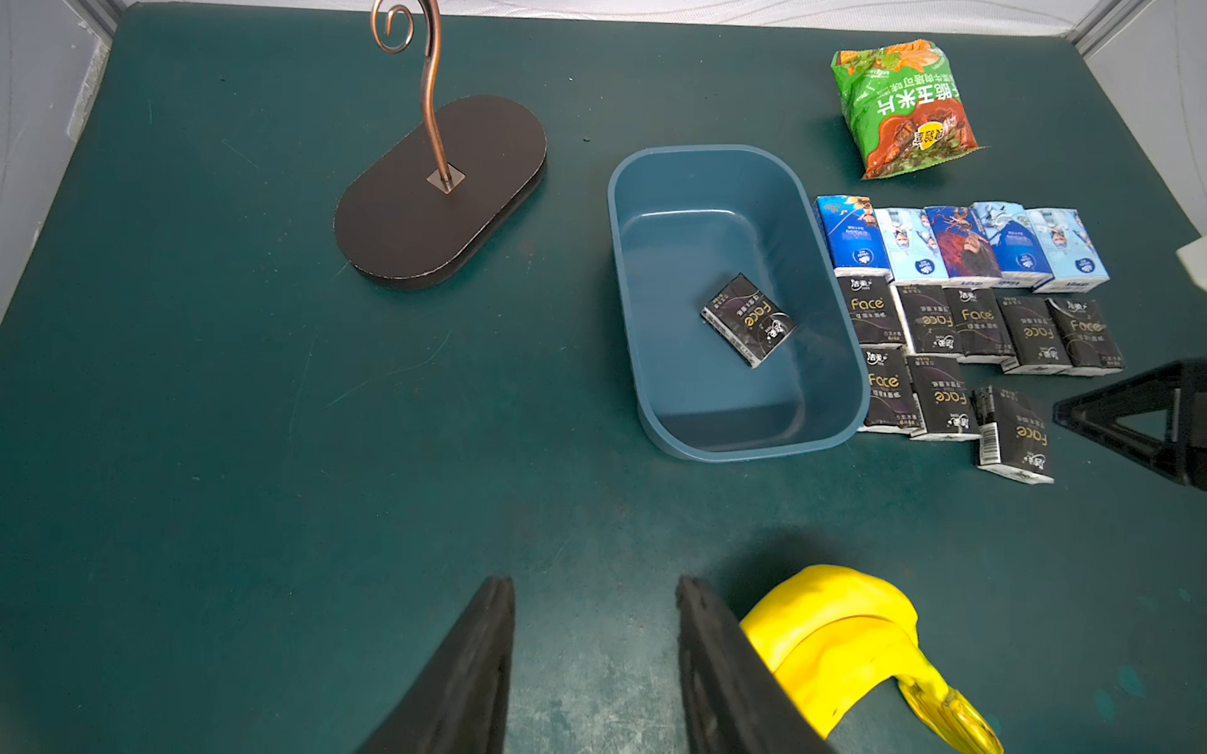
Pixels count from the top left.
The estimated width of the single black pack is 54 mm.
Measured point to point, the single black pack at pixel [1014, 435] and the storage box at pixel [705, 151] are 320 mm apart.
